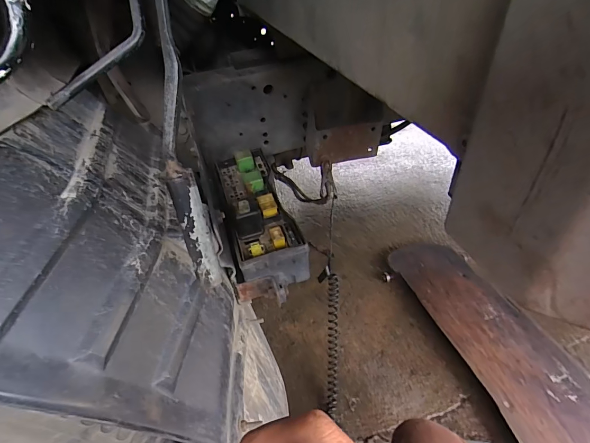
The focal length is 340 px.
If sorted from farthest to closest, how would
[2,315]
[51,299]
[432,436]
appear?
[432,436] > [51,299] > [2,315]

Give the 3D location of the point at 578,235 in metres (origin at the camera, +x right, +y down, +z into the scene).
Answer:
(0.077, 0.004, 0.103)

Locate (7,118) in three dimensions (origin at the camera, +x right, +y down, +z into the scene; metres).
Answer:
(-0.221, -0.079, 0.242)

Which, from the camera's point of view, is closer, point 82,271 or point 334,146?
point 82,271

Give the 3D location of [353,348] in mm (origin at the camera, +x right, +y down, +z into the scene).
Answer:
(154, 344, 956)

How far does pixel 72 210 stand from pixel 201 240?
10.1 cm

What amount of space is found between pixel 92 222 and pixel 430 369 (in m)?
0.911

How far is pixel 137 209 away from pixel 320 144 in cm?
46.0

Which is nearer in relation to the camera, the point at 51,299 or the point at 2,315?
the point at 2,315

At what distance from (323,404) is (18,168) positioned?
801mm

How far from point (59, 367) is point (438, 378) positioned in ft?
2.964

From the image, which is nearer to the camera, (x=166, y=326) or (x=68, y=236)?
(x=68, y=236)

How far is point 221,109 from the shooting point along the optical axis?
0.627 meters

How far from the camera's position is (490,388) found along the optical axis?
84.1 cm

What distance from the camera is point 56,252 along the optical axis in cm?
23.1

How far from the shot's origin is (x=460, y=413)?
0.834 m

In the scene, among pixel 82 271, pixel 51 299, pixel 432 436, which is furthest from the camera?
pixel 432 436

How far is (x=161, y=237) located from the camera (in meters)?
0.314

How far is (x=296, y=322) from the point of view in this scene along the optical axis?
1008mm

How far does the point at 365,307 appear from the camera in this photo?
3.508ft

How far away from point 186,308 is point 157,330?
0.124 ft

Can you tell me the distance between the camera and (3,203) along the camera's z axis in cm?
21.4

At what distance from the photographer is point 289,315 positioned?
3.366 feet
